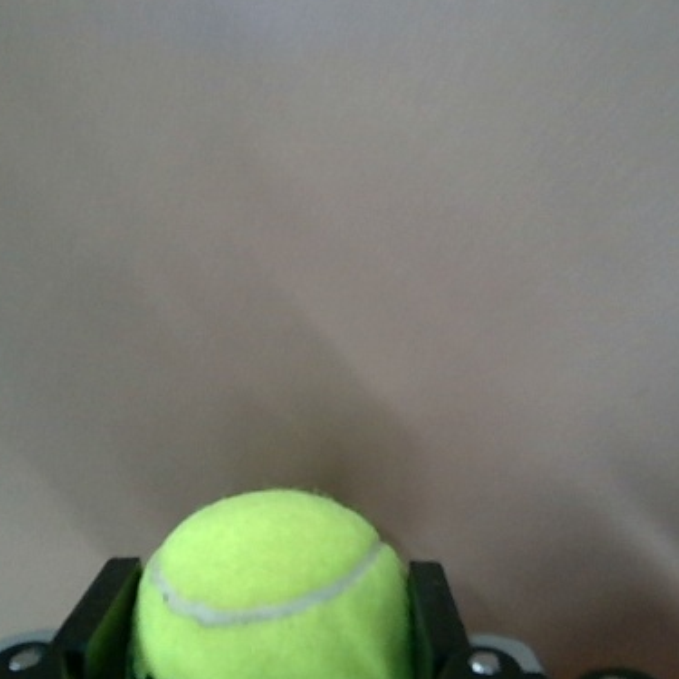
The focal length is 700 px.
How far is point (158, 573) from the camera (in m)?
0.138
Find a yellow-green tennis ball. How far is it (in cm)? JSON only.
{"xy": [270, 629], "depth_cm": 12.3}
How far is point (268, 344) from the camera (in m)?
0.174
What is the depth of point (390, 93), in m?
0.157
